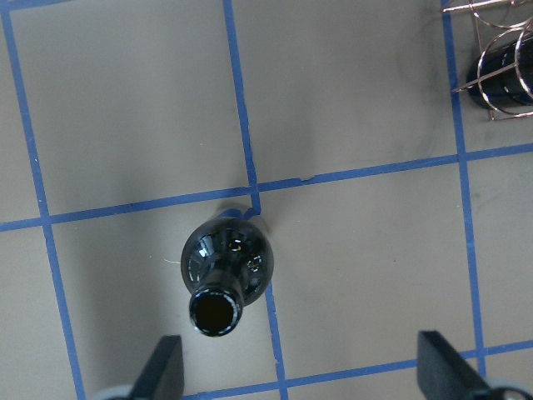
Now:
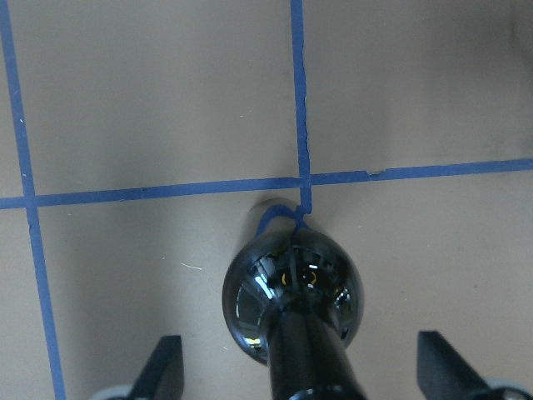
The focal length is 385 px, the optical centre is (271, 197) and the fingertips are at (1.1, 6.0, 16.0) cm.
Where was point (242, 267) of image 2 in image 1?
[191, 244]
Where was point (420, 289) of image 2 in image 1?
[351, 266]
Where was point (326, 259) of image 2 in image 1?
[248, 237]
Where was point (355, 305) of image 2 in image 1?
[265, 266]
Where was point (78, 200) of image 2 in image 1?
[82, 217]
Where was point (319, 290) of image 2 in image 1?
[240, 255]
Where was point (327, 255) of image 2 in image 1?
[249, 235]
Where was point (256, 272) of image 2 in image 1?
[199, 247]
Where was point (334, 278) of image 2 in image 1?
[251, 248]
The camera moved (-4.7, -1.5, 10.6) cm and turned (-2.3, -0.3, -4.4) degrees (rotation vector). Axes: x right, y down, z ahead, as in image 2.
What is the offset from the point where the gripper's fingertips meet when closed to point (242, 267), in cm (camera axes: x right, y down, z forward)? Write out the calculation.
Match in image 1: (191, 244)
Lens distortion: small
Without the rotation = (191, 244) rotated by (2.3, 0.3, 4.4) degrees = (191, 222)
Parallax in x = 191 − 242 = -51 px
Pixels from centre = 191 − 271 = -80 px
Depth = (focal length × move right − pixels from centre × move ahead) / parallax = (385 × (-4.7) − (-80) × 10.6) / (-51) = (-1809.5 − (-848)) / (-51) = -961.5 / (-51) = 18.9 cm
Right of the camera = (x − centre x) × depth / focal length = (242 − 271) × 18.9 / 385 = -1.4 cm
Down from the camera = (y − centre y) × depth / focal length = (267 − 197) × 18.9 / 385 = 3.4 cm
Offset = (right, down, depth) − fingertips = (-1.4, 3.4, 18.9) − (1.1, 6.0, 16.0) = (-2.5, -2.6, 2.9) cm
Would the fingertips close on that exact spot? no
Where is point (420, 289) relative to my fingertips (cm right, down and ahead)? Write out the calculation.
Match in image 1: (351, 266)
Lens distortion: small
Without the rotation = (351, 266) rotated by (2.3, 0.3, 4.4) degrees = (348, 256)
Parallax in x = 348 − 420 = -72 px
Pixels from centre = 348 − 271 = 77 px
Depth = (focal length × move right − pixels from centre × move ahead) / parallax = (385 × (-4.7) − 77 × 10.6) / (-72) = (-1809.5 − 816.2) / (-72) = -2625.7 / (-72) = 36.5 cm
Right of the camera = (x − centre x) × depth / focal length = (420 − 271) × 36.5 / 385 = 14.1 cm
Down from the camera = (y − centre y) × depth / focal length = (289 − 197) × 36.5 / 385 = 8.7 cm
Offset = (right, down, depth) − fingertips = (14.1, 8.7, 36.5) − (1.1, 6.0, 16.0) = (13.0, 2.7, 20.5) cm
Would the fingertips close on that exact spot? no
